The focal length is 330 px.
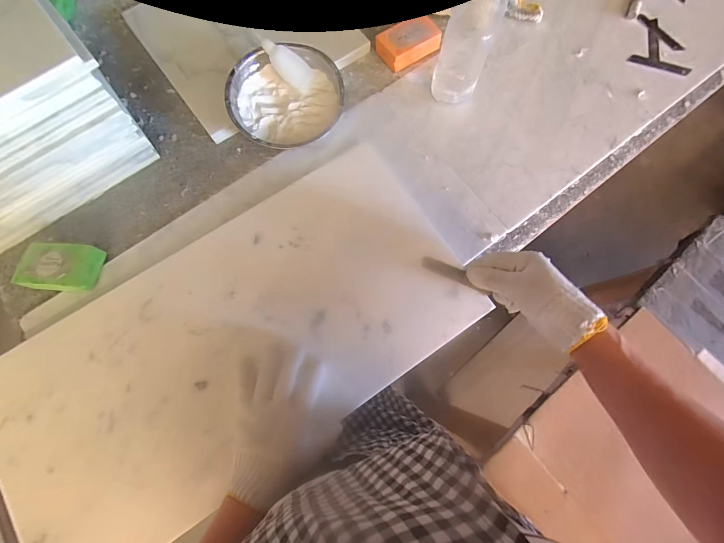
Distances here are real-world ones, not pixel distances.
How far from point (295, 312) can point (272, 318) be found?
0.097ft

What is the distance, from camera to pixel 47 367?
405 mm

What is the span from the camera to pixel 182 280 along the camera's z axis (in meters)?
0.441

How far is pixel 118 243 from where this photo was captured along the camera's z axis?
0.465 m

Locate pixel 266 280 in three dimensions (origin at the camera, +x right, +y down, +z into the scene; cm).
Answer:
(-12.8, 1.2, 43.6)

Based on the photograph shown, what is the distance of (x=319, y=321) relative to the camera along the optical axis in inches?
16.63

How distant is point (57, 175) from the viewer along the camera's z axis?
1.419 ft

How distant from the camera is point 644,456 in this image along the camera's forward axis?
11.47 inches

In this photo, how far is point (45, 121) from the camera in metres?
0.383

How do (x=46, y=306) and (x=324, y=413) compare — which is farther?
(x=46, y=306)

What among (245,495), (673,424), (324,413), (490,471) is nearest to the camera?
(673,424)

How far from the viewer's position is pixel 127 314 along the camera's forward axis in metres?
0.422

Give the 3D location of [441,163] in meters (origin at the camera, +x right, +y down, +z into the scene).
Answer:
(0.119, -0.162, 0.492)

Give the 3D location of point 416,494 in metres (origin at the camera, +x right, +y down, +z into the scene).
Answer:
(0.030, 0.125, 0.183)

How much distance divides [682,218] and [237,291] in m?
1.613

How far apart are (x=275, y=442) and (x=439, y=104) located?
52.4cm

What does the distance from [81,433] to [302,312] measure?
0.297m

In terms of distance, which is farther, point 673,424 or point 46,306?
point 46,306

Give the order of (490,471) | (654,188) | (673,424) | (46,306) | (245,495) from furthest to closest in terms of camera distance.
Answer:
(654,188)
(490,471)
(46,306)
(245,495)
(673,424)

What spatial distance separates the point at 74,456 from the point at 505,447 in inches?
23.07

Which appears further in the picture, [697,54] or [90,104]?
[697,54]

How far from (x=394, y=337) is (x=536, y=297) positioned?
0.170 meters

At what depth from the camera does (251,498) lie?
0.327m
